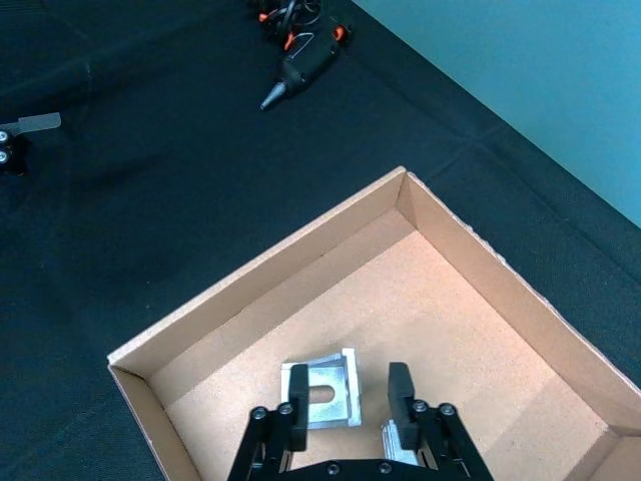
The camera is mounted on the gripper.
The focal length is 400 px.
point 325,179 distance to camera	29.2 centimetres.
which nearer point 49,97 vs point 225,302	Point 225,302.
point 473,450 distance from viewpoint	11.9 centimetres.
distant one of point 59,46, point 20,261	Point 59,46.
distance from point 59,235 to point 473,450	27.6 centimetres.
